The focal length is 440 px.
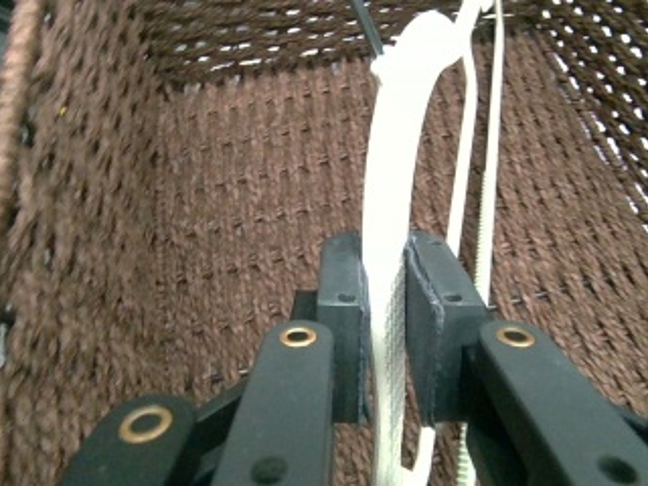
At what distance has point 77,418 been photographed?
0.387 ft

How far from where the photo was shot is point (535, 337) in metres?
0.070

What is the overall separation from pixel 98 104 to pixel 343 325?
14.5cm

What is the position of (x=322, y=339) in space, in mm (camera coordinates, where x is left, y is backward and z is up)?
(0, -71, -16)

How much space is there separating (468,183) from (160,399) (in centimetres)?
21.1

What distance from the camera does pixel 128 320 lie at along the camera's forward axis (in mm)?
166

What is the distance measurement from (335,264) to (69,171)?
100 millimetres

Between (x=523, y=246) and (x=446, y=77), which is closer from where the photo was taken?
(x=523, y=246)

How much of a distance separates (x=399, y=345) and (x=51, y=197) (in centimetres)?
10.5

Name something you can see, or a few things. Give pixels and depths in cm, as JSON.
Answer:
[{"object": "cream strip", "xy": [393, 203], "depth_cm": 9.5}]

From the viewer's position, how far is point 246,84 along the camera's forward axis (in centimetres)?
27.5

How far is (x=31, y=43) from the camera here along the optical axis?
129 millimetres

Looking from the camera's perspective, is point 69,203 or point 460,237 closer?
point 69,203

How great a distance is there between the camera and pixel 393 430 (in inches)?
3.74

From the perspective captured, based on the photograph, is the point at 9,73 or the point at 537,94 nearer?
the point at 9,73

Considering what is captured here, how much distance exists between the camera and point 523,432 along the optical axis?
0.182ft

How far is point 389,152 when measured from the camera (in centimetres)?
9.4

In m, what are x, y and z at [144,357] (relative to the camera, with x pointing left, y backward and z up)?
(0.070, -0.175, -0.045)
